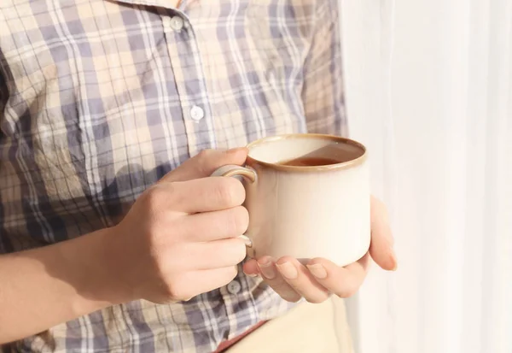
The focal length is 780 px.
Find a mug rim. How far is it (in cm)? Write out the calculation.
Pixel: (308, 167)
Opposite edges: (248, 153), (367, 154)
Apparent span = √((367 − 248)² + (154 − 153)²) = 119 px
Actual span ≈ 8.3 cm
Depth = focal length × actual span ÷ apparent span = 780 × 8.3 ÷ 119 = 54.4 cm
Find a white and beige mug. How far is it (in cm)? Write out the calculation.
Pixel: (305, 197)
Opposite edges: (224, 166), (369, 238)
Apparent span = √((369 − 224)² + (238 − 166)²) = 162 px
Actual span ≈ 11.4 cm
Depth = focal length × actual span ÷ apparent span = 780 × 11.4 ÷ 162 = 54.9 cm
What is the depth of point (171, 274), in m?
0.53
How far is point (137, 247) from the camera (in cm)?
53.5
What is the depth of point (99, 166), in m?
0.61
